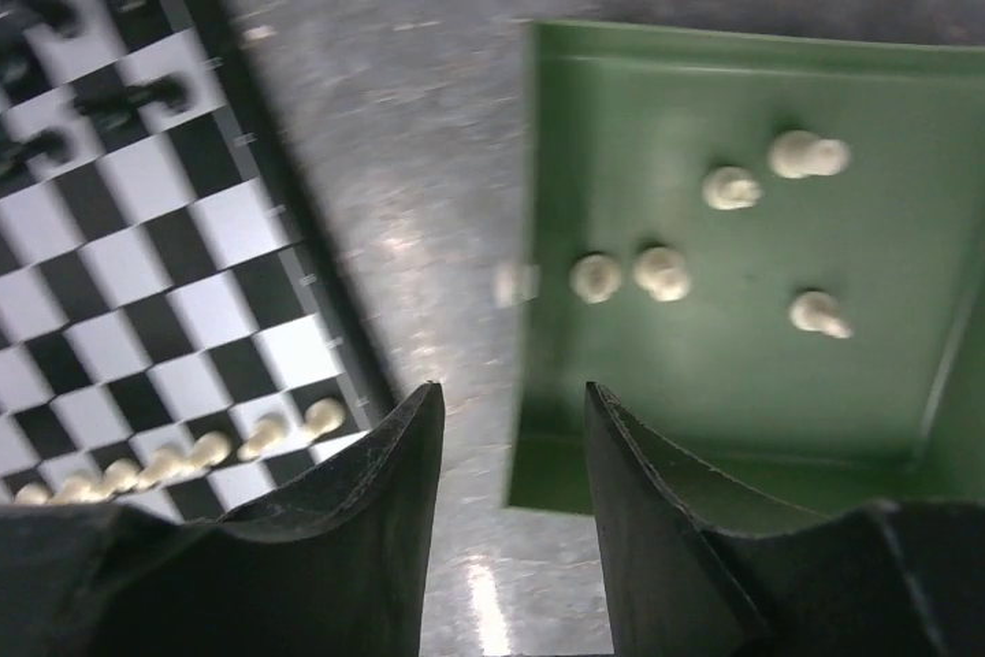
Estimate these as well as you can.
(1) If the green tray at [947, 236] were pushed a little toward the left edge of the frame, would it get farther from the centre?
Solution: No
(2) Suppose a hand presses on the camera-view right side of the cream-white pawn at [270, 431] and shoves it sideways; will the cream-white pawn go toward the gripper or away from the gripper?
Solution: Away from the gripper
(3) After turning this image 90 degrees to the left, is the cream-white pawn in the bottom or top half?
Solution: Bottom
